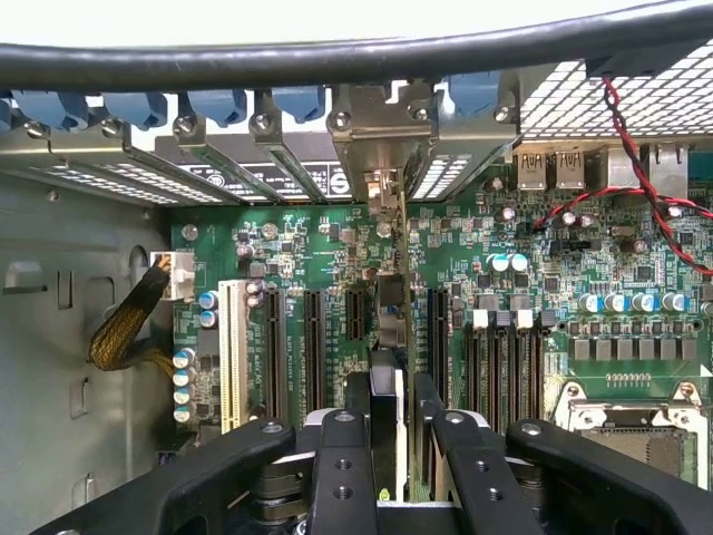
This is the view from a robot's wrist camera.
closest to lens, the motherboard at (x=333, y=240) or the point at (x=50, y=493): the point at (x=50, y=493)
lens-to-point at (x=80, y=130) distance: 11.4 cm
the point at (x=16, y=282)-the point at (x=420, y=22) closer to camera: the point at (x=420, y=22)
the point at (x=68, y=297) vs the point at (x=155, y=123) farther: the point at (x=68, y=297)
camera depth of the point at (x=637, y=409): 21.4 cm
